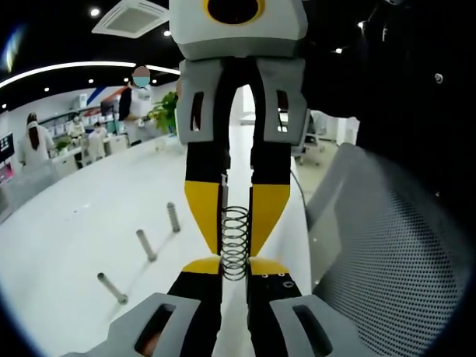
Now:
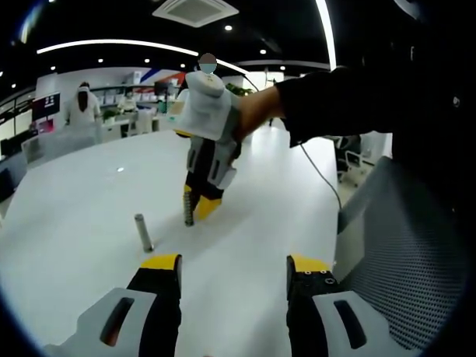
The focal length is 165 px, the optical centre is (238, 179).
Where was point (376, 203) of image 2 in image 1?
[344, 195]
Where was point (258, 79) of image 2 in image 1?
hidden
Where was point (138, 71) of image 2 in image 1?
[84, 94]
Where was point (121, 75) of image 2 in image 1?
[68, 100]
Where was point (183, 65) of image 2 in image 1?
[126, 79]
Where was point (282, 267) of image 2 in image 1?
hidden
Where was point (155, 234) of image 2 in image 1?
[124, 283]
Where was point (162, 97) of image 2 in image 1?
[110, 116]
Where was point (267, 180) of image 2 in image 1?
hidden
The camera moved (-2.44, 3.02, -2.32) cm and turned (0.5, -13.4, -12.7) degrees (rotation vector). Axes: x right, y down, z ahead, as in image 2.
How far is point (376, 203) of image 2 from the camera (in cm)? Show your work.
Same point in image 1: (344, 195)
Lens distortion: too large to triangulate
Depth ~ 21.4 cm
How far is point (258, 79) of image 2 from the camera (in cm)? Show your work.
Same point in image 1: hidden, so can't triangulate
Depth ~ 456.4 cm
